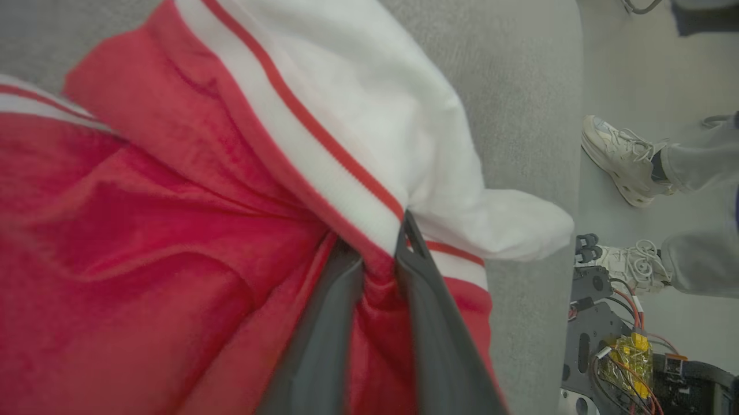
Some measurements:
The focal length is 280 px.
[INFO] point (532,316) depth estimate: 7 inches.
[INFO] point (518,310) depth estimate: 7 inches.
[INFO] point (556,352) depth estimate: 7 inches.
